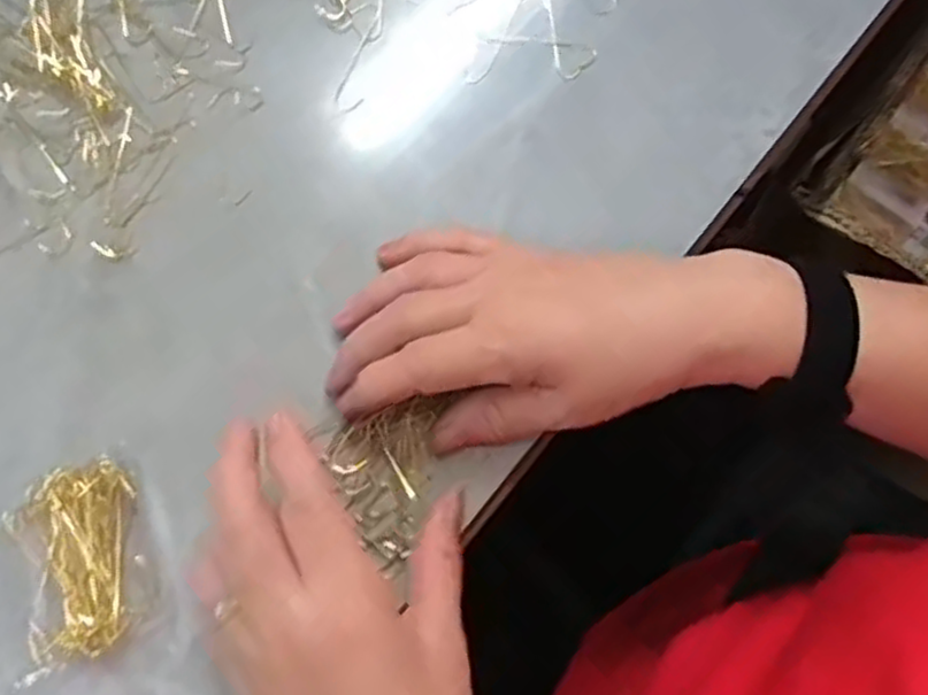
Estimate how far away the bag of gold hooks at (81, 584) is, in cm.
32.9
